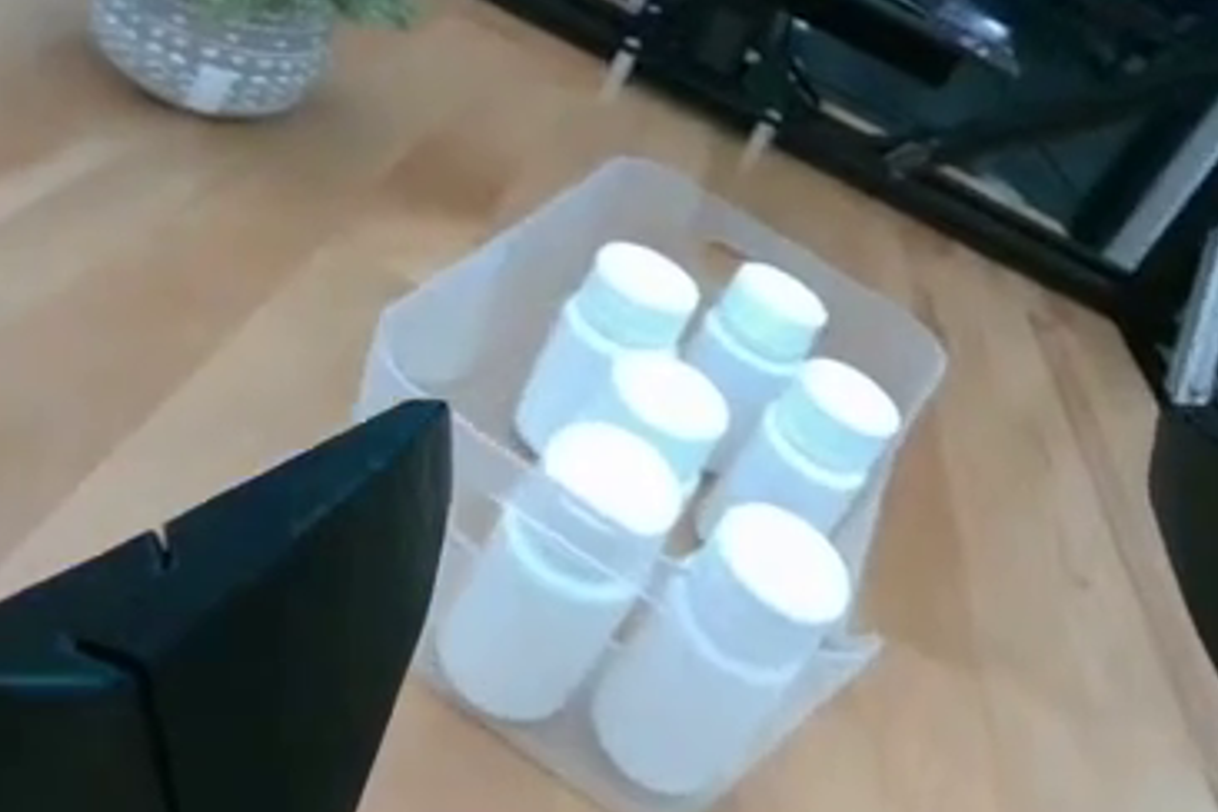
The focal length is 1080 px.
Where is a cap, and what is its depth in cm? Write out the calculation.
Position in the image: (773, 314)
Edges: (726, 287), (815, 338)
Span in the image = √((815 − 726)² + (338 − 287)²) = 103 px
Real span ≈ 3.6 cm
Distance = focal length × real span ÷ span in the image = 1080 × 3.6 ÷ 103 = 37.7 cm
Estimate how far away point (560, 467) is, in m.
0.25
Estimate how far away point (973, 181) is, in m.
0.79
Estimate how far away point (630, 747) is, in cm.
25.9
